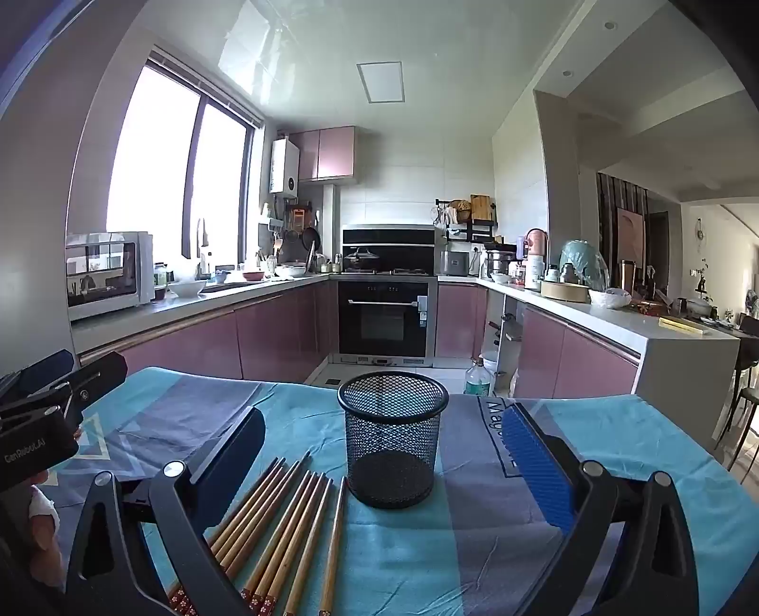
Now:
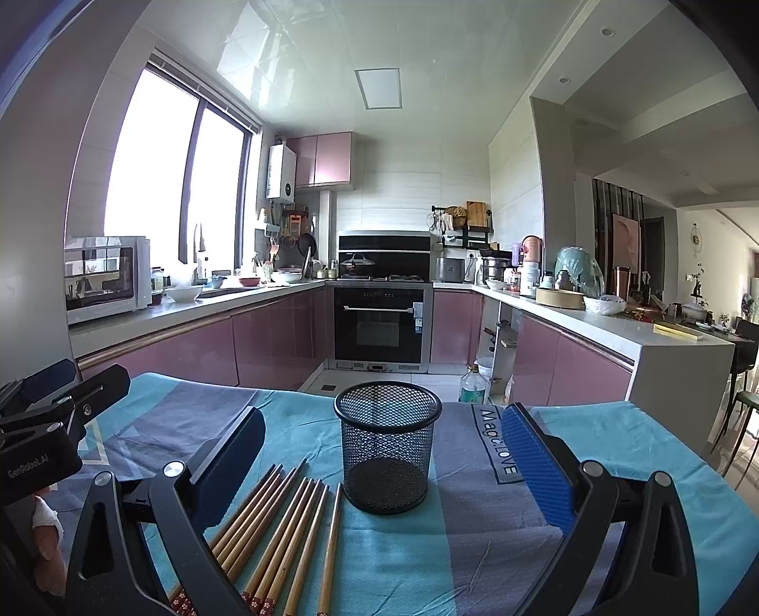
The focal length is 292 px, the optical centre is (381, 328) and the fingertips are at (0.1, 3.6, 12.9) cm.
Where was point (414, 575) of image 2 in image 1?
[419, 572]
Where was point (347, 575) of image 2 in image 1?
[351, 572]
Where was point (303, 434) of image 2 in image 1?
[307, 427]
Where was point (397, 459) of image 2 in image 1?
[402, 452]
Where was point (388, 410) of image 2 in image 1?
[393, 402]
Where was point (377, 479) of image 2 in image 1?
[382, 473]
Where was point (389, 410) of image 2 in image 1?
[394, 402]
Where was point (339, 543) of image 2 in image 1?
[342, 539]
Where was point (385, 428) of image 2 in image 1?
[390, 419]
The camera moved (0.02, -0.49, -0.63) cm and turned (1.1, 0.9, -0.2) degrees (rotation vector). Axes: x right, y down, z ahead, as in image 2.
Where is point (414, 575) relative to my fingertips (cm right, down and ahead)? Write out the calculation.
In image 1: (419, 572)
Lens distortion: too large to triangulate
Estimated depth ≈ 15.2 cm
Right of the camera ≈ 2.4 cm
Down from the camera ≈ 17.8 cm
From the fingertips = (right, down, depth) - fingertips = (2.4, 17.8, 15.2) - (0.1, 3.6, 12.9) = (2.3, 14.2, 2.3) cm
Between the fingers? no
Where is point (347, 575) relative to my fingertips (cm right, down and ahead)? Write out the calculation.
In image 1: (351, 572)
Lens distortion: too large to triangulate
Estimated depth ≈ 15.2 cm
Right of the camera ≈ -2.4 cm
Down from the camera ≈ 17.8 cm
From the fingertips = (right, down, depth) - fingertips = (-2.4, 17.8, 15.2) - (0.1, 3.6, 12.9) = (-2.5, 14.2, 2.3) cm
Between the fingers? no
